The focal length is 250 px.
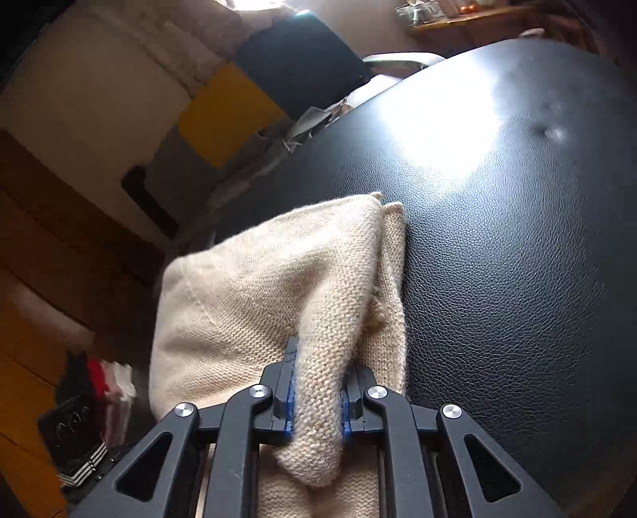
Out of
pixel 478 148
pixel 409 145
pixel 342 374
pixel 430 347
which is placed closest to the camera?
pixel 342 374

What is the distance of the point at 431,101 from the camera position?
216 millimetres

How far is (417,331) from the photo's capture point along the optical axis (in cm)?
12.6

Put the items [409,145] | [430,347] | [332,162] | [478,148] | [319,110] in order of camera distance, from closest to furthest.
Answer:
[430,347]
[478,148]
[409,145]
[332,162]
[319,110]

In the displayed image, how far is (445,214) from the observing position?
14.8 cm

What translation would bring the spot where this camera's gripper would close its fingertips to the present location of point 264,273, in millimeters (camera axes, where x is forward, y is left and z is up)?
(3, 29, 37)

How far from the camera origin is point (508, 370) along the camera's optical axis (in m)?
0.082

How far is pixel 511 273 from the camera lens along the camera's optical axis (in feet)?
0.332

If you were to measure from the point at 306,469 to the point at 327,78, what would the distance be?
0.986 metres

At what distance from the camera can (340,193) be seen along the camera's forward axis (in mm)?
239

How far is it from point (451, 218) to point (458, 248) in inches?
0.97

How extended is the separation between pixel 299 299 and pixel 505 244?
122mm

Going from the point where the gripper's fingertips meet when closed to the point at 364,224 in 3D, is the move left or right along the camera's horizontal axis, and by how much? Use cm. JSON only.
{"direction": "right", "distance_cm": 2.5}

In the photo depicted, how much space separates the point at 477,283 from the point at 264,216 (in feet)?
0.966

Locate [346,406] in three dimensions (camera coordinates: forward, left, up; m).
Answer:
(0.074, -0.011, -0.045)

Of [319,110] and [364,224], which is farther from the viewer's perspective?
[319,110]

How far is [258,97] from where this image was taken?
73.4cm

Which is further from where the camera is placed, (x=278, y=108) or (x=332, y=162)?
(x=278, y=108)

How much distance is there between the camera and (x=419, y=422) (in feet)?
0.202

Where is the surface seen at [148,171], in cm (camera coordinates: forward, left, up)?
(94.9, 85.5, 52.6)

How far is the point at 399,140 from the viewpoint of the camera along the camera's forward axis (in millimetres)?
221

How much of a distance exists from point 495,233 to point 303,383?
135mm

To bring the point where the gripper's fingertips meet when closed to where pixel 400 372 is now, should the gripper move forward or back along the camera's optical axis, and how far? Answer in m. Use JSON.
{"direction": "back", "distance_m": 0.032}

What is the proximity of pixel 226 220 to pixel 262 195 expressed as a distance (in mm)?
116

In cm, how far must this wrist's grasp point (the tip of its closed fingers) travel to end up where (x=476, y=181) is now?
15.7

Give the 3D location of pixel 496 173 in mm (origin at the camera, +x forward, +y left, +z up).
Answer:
(130, -132, 74)
